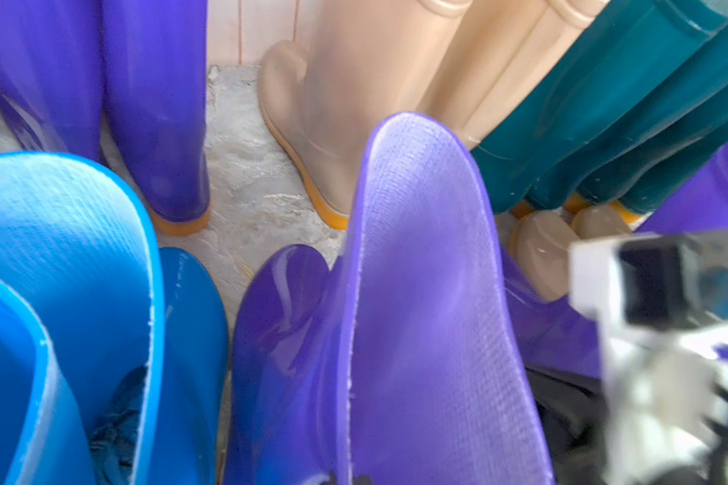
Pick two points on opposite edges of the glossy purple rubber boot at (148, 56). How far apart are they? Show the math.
True size ≈ 5.6 cm
Edge pixels: (104, 56), (205, 56)
Size in pixels = 205 - 104 = 101 px
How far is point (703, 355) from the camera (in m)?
0.141
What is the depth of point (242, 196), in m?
0.440
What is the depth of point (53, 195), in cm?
11.9
